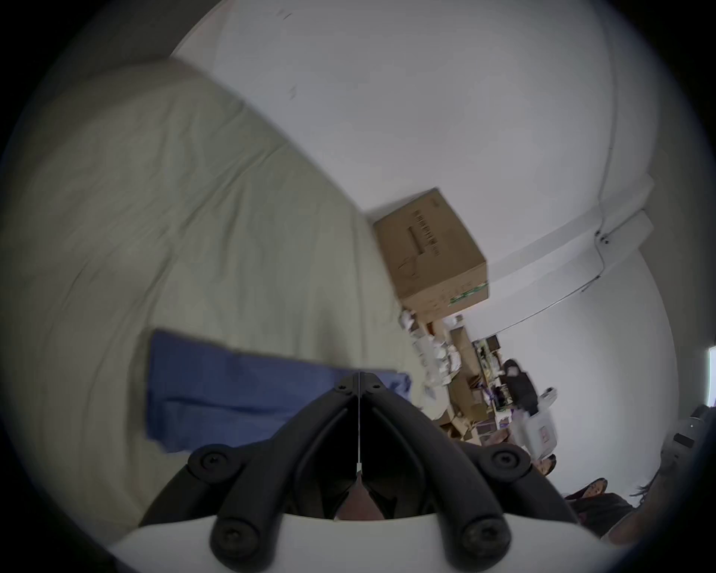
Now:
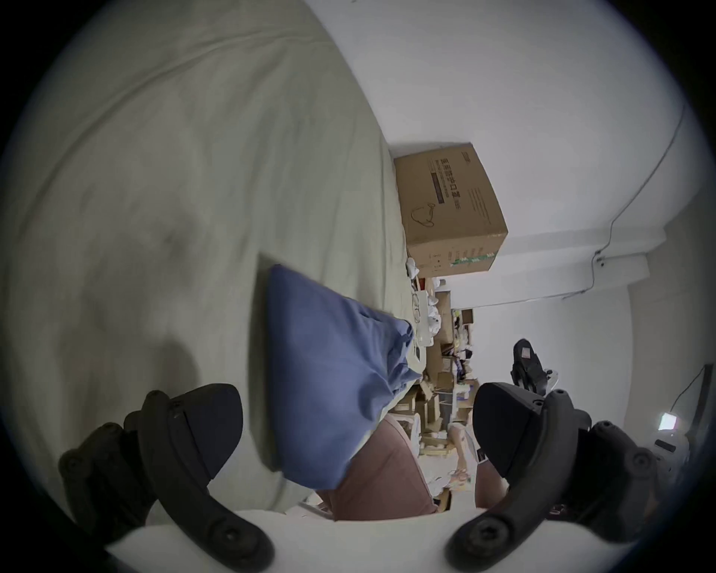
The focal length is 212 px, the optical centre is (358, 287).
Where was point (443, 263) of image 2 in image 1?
[441, 305]
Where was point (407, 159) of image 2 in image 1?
[385, 220]
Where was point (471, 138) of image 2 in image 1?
[436, 183]
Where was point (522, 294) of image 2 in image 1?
[538, 305]
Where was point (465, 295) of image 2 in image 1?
[483, 324]
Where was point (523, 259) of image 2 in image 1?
[528, 271]
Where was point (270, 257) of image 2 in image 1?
[259, 350]
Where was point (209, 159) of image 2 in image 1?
[216, 307]
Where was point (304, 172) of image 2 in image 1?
[275, 290]
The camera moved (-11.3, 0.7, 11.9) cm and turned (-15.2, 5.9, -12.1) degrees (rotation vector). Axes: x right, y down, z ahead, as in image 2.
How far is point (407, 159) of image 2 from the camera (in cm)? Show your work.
Same point in image 1: (385, 220)
Lens distortion: too large to triangulate
Depth by eye ≈ 107.9 cm
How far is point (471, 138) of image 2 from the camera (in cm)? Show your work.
Same point in image 1: (436, 183)
Lens distortion: too large to triangulate
Depth by eye ≈ 90.4 cm
